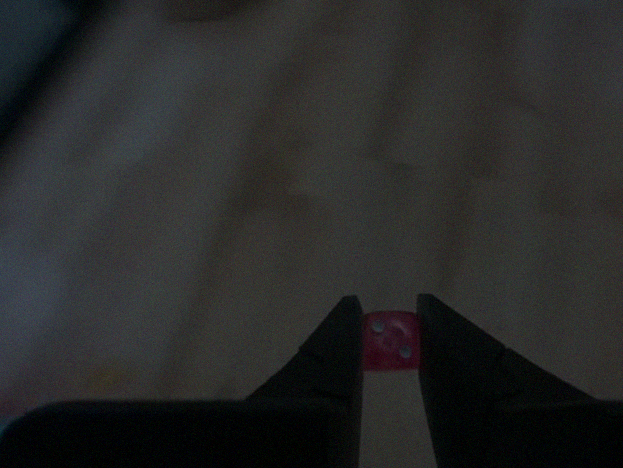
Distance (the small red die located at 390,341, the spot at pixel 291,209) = 231 mm
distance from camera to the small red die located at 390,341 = 98 mm
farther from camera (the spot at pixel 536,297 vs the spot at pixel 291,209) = the spot at pixel 291,209
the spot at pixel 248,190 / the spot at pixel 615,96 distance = 302 mm
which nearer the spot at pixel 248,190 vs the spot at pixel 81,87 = the spot at pixel 248,190
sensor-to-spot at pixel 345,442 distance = 56 mm
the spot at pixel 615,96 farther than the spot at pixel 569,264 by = 46 mm
